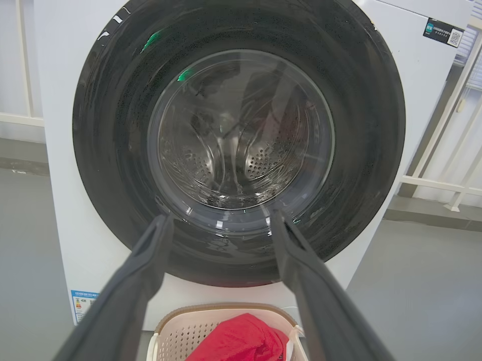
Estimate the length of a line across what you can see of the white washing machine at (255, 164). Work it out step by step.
Real size ≈ 57.1 cm
Edge pixels: (49, 164), (407, 164)
Size in the image = 407 − 49 = 358 px
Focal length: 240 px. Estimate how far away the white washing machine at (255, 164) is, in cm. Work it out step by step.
Depth = focal length × real size / size in the image = 240 × 57.1 / 358 = 38.3 cm
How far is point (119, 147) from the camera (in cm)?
34.6
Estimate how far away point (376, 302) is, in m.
0.738
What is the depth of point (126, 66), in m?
0.296
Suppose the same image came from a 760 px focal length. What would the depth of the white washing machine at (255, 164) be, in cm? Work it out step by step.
Depth = focal length × real size / size in the image = 760 × 57.1 / 358 = 121.2 cm
